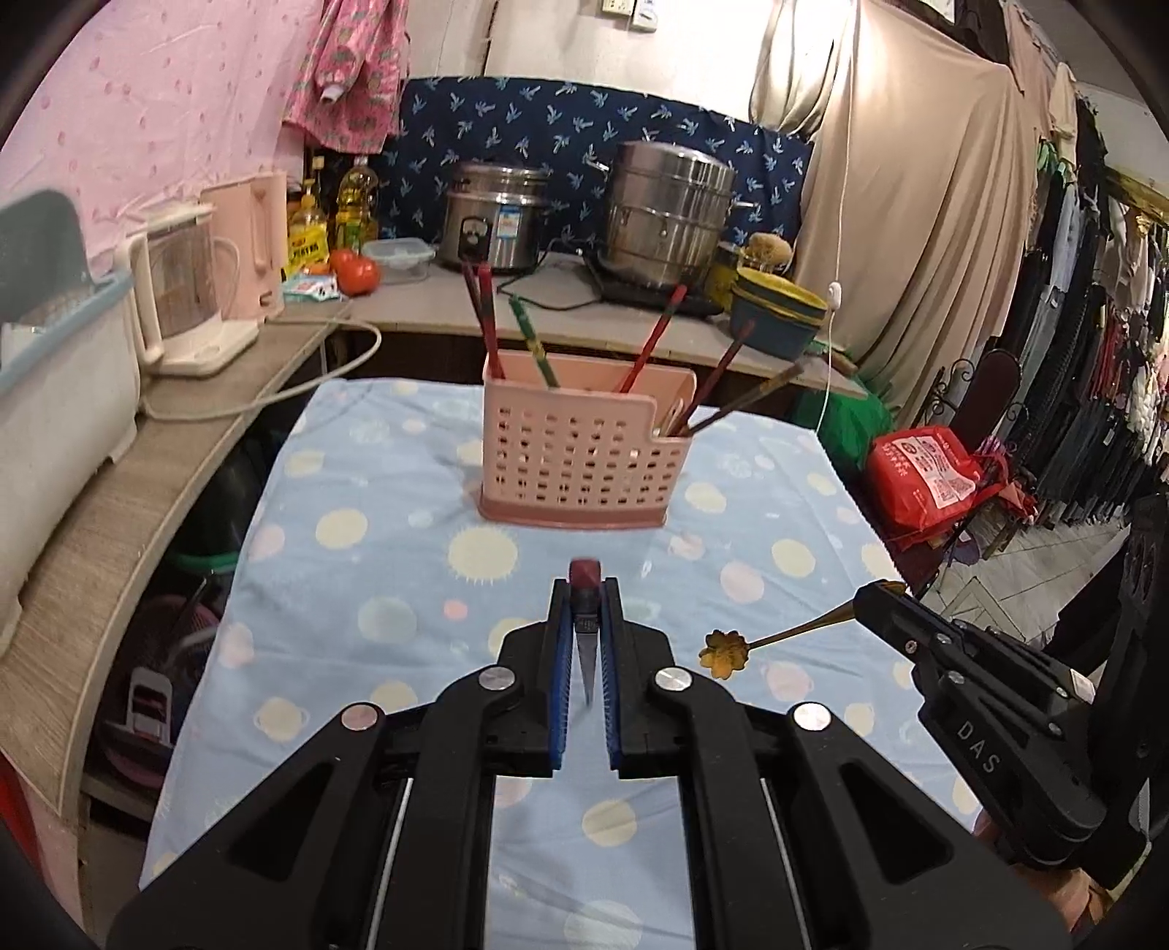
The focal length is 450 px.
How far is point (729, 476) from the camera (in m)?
0.537
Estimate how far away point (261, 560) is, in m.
0.324
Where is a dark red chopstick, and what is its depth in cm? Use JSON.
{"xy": [679, 291], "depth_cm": 37.4}
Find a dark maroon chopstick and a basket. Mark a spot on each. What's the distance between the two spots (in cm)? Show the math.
Dark maroon chopstick: pixel (736, 344), depth ≈ 39.1 cm
Basket: pixel (574, 457), depth ≈ 38.0 cm
Offset in the image plane ≈ 18.4 cm
Depth offset = 39.1 - 38.0 = 1.1 cm
Straight-line distance = √(offset in the image plane² + depth offset²) = √(18.4² + 1.1²) = 18.4 cm
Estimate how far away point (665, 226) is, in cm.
80.6
